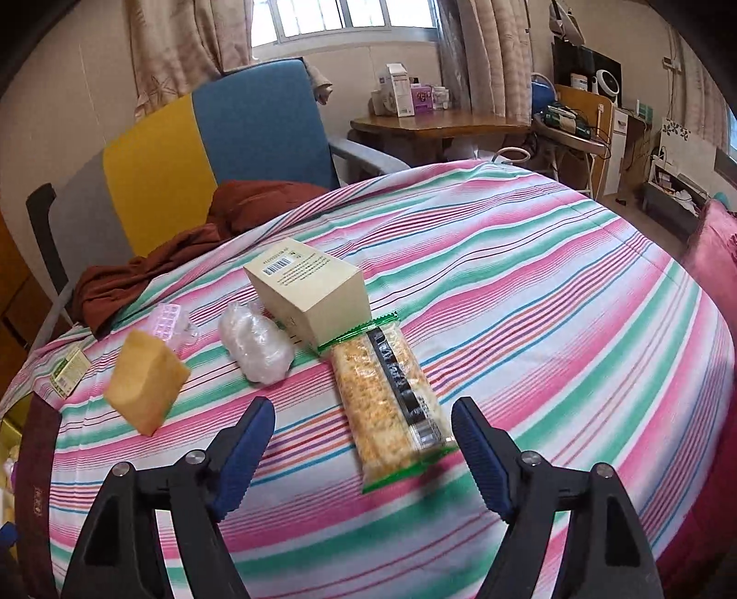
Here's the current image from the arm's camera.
<question>What distance is the yellow sponge block seen at (145, 384) from the camera at? No need to be exact.</question>
<answer>Seen from the camera, the yellow sponge block seen at (145, 384) lies at a depth of 6 inches.</answer>
<question>Camera-to-point at (254, 159) range? No need to be exact.</question>
<answer>From where the picture was taken, the point at (254, 159) is about 28 inches away.</answer>
<question>How far away does the point at (398, 391) sit from the point where this was shot? No need to be exact.</question>
<answer>From where the picture was taken, the point at (398, 391) is about 6 inches away.</answer>
<question>Report the depth value at the wooden side table seen at (441, 124). No need to be exact.</question>
<answer>The distance between the lens and the wooden side table seen at (441, 124) is 27 inches.</answer>
<question>What distance separates the green-edged wrapper seen at (389, 396) from the camera? No need to be exact.</question>
<answer>The camera's distance to the green-edged wrapper seen at (389, 396) comes out to 6 inches.</answer>
<question>I'd like to know the distance between the green-edged wrapper seen at (389, 396) and the wooden side table seen at (441, 124). No need to be exact.</question>
<answer>The wooden side table seen at (441, 124) lies at a distance from the green-edged wrapper seen at (389, 396) of about 34 inches.</answer>
<question>Estimate the distance from the camera to the point at (465, 125). No need to be exact.</question>
<answer>The estimated depth of the point at (465, 125) from the camera is 26 inches.</answer>
<question>Is the gap between the camera and the beige box seen at (308, 290) smaller than 5 inches? Write 1 for yes and 0 for no.</question>
<answer>0</answer>
